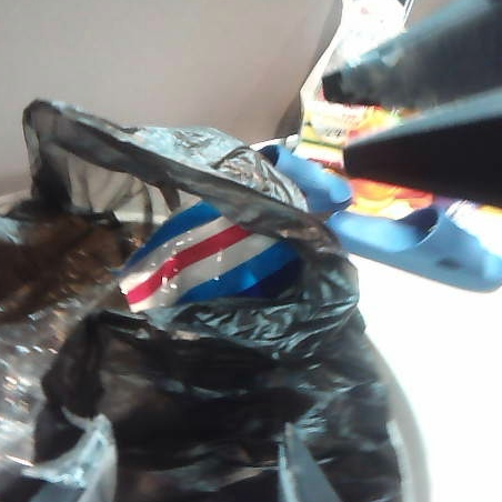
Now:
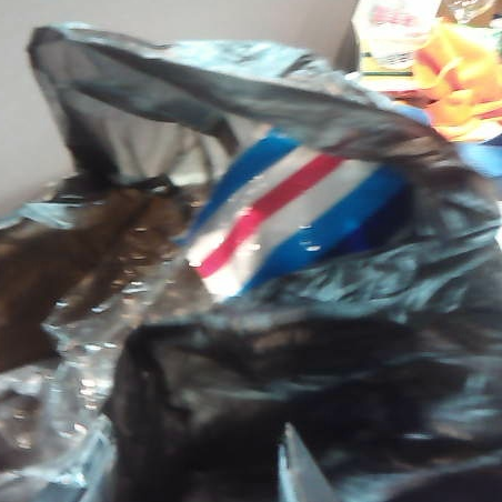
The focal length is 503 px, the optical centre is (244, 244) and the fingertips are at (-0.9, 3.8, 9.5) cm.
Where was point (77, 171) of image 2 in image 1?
[34, 196]
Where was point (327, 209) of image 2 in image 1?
[235, 266]
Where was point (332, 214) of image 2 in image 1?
[238, 270]
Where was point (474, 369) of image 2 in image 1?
[318, 401]
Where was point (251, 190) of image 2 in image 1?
[180, 242]
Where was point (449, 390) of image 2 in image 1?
[297, 413]
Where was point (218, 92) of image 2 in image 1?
[168, 172]
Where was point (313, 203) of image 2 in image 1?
[225, 260]
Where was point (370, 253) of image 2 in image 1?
[261, 304]
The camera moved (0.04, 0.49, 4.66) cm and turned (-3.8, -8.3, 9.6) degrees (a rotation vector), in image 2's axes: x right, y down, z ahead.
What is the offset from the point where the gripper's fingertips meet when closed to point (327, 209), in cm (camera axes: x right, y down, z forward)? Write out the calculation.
Match in image 1: (235, 266)
Lens distortion: small
Without the rotation = (235, 266) rotated by (3.8, 8.3, -9.6) degrees = (309, 228)
Parallax in y = 228 − 209 = 19 px
Pixels from centre = 228 − 244 = -16 px
Depth = (focal length × move down − pixels from centre × move ahead) / parallax = (503 × 0.49 − (-16) × 4.66) / 19 = (246.47 − (-74.56)) / 19 = 321.03 / 19 = 16.9 cm
Right of the camera = (x − centre x) × depth / focal length = (327 − 244) × 16.9 / 503 = 2.8 cm
Down from the camera = (y − centre y) × depth / focal length = (209 − 244) × 16.9 / 503 = -1.2 cm
From the fingertips = (right, down, depth) − fingertips = (2.8, -1.2, 16.9) − (-0.9, 3.8, 9.5) = (3.7, -5.0, 7.4) cm
Would the fingertips close on that exact spot? no
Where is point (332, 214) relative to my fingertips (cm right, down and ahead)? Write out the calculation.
Match in image 1: (238, 270)
Lens distortion: small
Without the rotation = (238, 270) rotated by (3.8, 8.3, -9.6) degrees = (313, 231)
Parallax in x = 313 − 332 = -19 px
Pixels from centre = 313 − 244 = 69 px
Depth = (focal length × move right − pixels from centre × move ahead) / parallax = (503 × 0.04 − 69 × 4.66) / (-19) = (20.12 − 321.54) / (-19) = -301.42 / (-19) = 15.9 cm
Right of the camera = (x − centre x) × depth / focal length = (332 − 244) × 15.9 / 503 = 2.8 cm
Down from the camera = (y − centre y) × depth / focal length = (214 − 244) × 15.9 / 503 = -0.9 cm
From the fingertips = (right, down, depth) − fingertips = (2.8, -0.9, 15.9) − (-0.9, 3.8, 9.5) = (3.7, -4.7, 6.4) cm
Would the fingertips close on that exact spot? no
